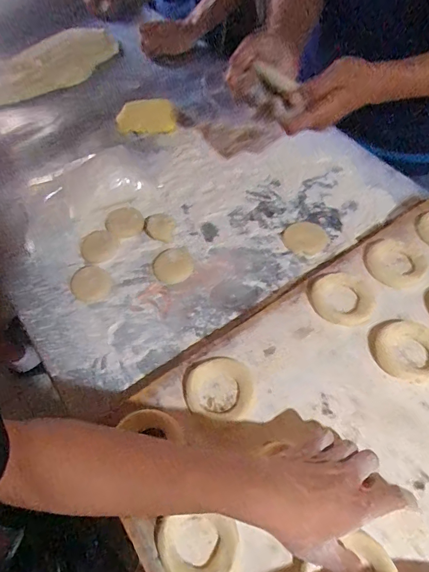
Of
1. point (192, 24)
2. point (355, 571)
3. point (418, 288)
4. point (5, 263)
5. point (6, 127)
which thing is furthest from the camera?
point (192, 24)

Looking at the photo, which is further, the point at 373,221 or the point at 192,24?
the point at 192,24

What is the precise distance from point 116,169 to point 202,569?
543 millimetres

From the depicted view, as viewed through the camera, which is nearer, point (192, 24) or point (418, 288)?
point (418, 288)

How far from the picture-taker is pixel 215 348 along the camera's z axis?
1.568 ft

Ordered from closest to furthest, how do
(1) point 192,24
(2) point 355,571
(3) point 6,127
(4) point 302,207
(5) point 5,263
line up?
(2) point 355,571 → (5) point 5,263 → (4) point 302,207 → (3) point 6,127 → (1) point 192,24

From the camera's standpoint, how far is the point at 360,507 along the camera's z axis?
0.311 meters

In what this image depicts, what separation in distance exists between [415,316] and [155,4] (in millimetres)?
911

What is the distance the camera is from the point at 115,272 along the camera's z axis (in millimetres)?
570

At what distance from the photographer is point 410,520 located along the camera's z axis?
0.371 meters

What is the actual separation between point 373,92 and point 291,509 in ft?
1.631

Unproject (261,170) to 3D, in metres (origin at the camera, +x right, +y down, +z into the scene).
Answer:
(0.081, -0.201, 0.668)

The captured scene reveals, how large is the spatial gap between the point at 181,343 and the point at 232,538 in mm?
231

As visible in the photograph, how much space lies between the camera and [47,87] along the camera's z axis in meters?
0.801

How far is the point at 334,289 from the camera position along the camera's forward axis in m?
0.503

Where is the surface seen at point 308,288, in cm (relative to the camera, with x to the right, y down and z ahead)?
(12.5, 0.3, 51.0)

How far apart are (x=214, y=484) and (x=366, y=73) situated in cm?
49.0

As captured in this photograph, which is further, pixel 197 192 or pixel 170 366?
pixel 197 192

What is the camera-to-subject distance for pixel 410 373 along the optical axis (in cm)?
44.7

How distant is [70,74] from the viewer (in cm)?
78.2

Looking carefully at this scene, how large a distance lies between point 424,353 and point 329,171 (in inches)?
13.79

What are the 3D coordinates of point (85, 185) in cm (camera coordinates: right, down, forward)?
(-20.2, -15.8, 60.0)

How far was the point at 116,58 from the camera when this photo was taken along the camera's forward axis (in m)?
0.840
